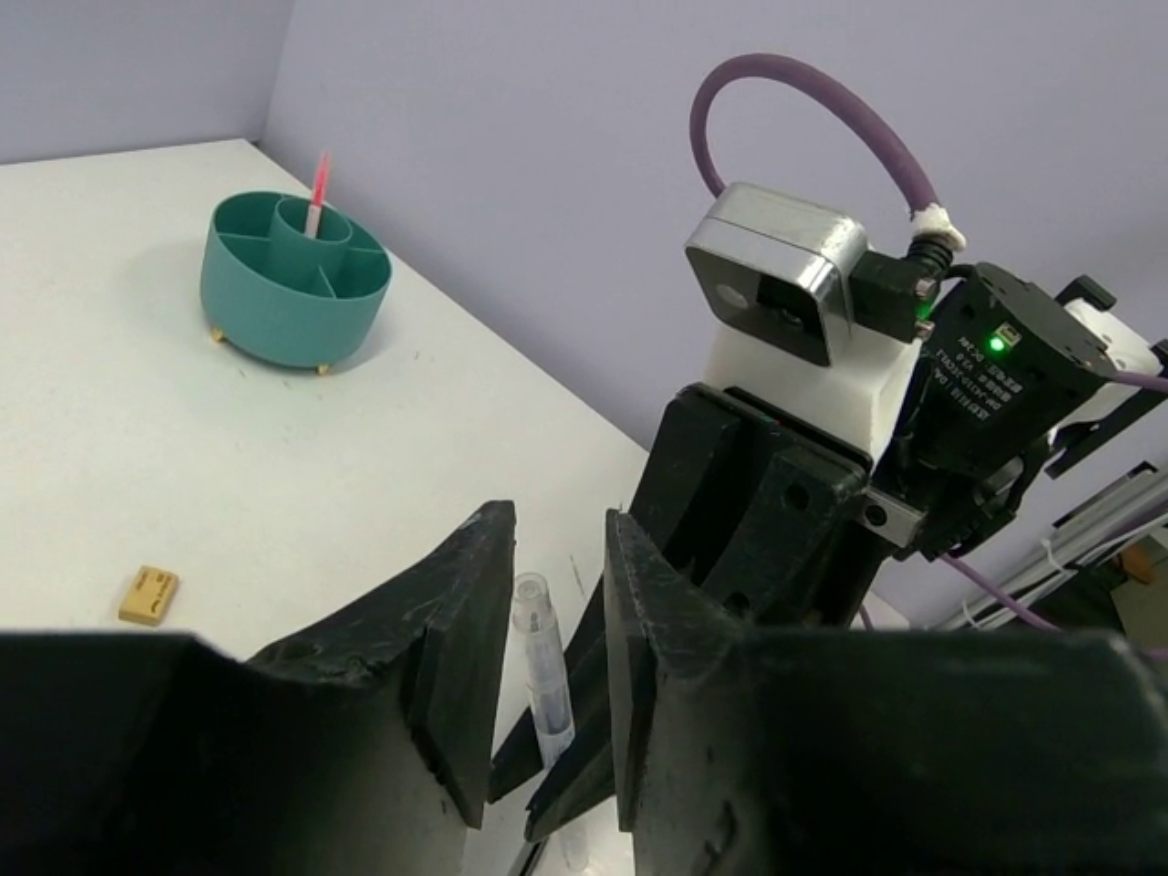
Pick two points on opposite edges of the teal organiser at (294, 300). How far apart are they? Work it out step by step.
Physical span ≈ 10.9 cm
Edges: (259, 358), (306, 235)
Span in pixels = √((306 − 259)² + (358 − 235)²) = 132 px
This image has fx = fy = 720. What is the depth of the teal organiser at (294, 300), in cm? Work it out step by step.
Distance from the camera = focal length × physical span ÷ span in pixels = 720 × 10.9 ÷ 132 = 59.5 cm
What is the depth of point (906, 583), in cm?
80.9
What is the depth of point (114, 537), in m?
0.45
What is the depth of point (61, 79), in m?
0.62
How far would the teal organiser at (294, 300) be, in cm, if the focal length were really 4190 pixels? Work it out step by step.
Distance from the camera = focal length × physical span ÷ span in pixels = 4190 × 10.9 ÷ 132 = 346.0 cm
